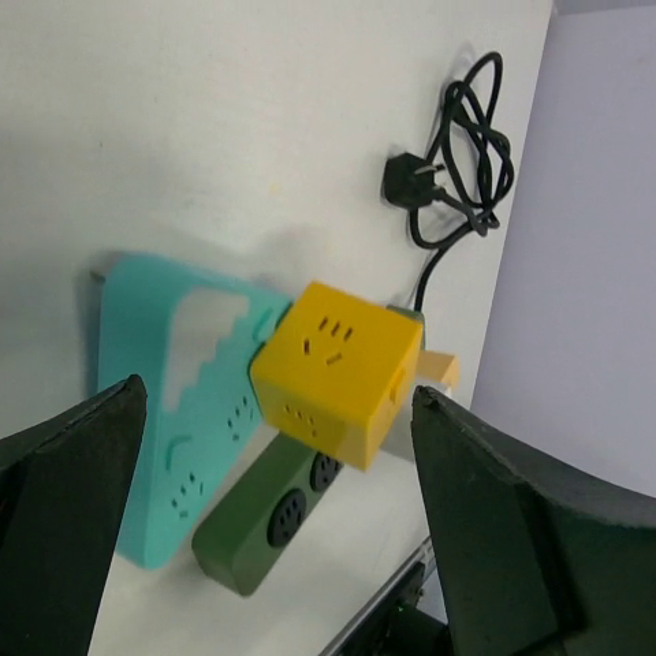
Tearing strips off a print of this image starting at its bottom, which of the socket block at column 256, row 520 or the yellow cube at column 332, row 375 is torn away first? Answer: The socket block.
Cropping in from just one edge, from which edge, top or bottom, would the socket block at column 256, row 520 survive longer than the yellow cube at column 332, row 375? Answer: Top.
